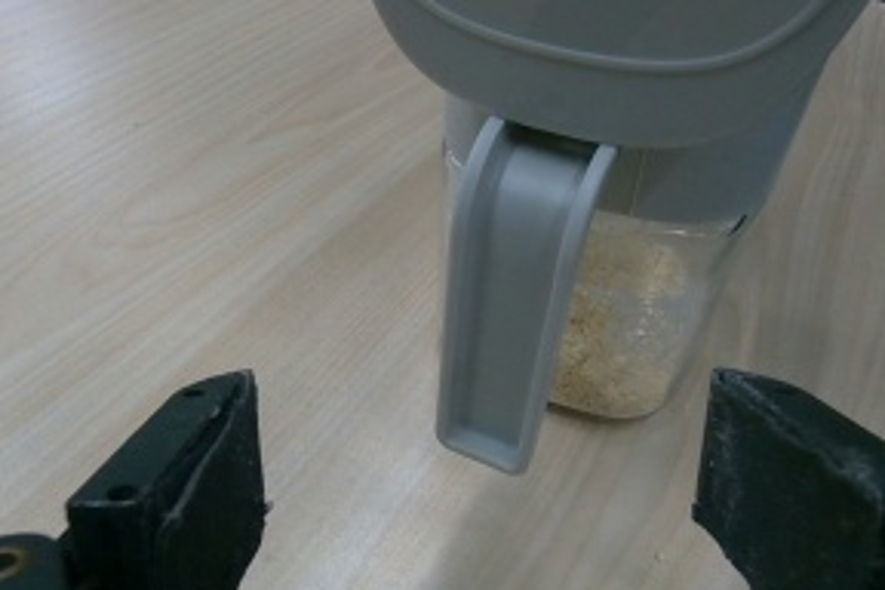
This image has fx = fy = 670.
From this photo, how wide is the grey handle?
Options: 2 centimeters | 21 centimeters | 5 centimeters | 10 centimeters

2 centimeters

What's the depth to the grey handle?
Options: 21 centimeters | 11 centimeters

11 centimeters

